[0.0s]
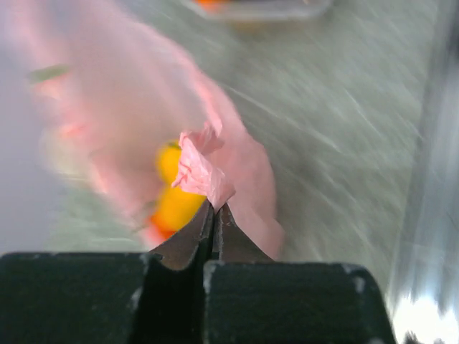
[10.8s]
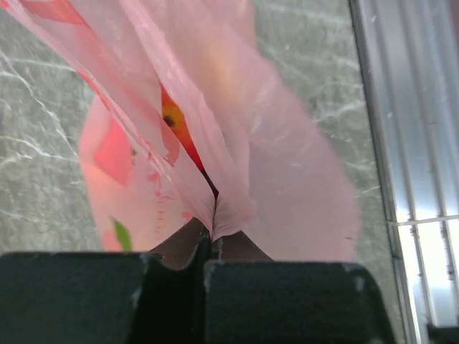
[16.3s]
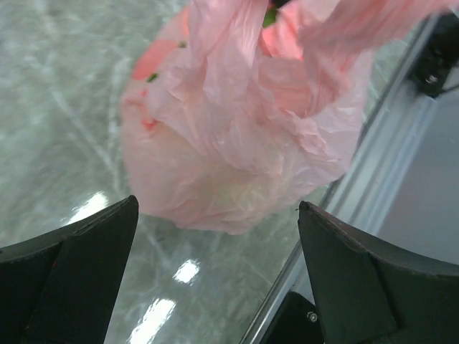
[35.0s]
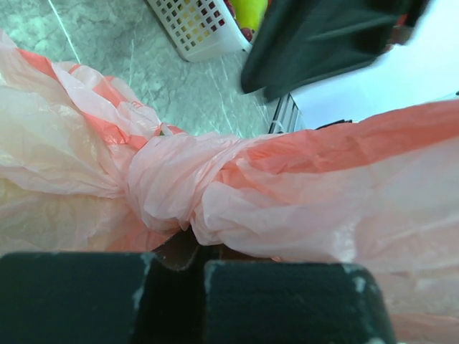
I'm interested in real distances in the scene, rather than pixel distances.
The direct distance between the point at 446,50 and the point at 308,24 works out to 0.646m.
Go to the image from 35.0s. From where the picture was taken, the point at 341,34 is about 0.130m away.
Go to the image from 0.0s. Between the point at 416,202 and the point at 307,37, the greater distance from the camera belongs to the point at 307,37.
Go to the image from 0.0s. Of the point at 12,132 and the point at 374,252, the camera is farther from the point at 12,132.
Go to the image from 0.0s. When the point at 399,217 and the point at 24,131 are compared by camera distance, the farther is the point at 24,131.
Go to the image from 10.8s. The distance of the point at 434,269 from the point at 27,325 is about 0.345m.
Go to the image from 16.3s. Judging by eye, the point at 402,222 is 0.421m from the camera.
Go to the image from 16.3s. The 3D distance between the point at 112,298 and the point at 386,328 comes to 0.104m.
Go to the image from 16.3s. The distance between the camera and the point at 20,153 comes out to 0.284m.
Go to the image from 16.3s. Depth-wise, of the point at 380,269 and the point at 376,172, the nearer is the point at 380,269.
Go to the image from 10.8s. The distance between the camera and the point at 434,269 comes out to 0.277m.
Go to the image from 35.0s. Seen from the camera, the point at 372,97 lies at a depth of 0.684m.
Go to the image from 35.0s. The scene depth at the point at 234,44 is 0.344m.
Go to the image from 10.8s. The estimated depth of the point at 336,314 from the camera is 0.030m.
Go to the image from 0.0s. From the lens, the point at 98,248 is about 0.593m away.
